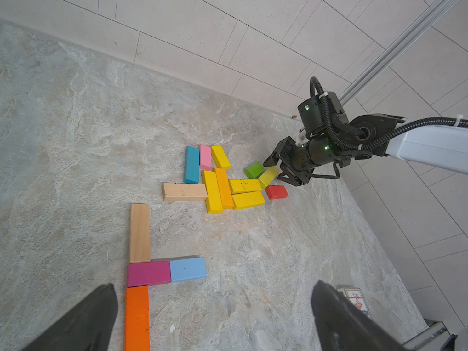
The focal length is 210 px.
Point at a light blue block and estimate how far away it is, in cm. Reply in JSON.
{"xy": [188, 269], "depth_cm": 32.2}
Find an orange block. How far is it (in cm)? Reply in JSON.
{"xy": [138, 316], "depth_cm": 26.6}
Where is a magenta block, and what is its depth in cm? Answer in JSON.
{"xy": [149, 273], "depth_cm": 29.7}
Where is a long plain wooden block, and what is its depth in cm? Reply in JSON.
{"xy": [140, 233], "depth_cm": 32.0}
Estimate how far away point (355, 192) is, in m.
0.80
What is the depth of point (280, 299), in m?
0.38
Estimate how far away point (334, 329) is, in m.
0.08
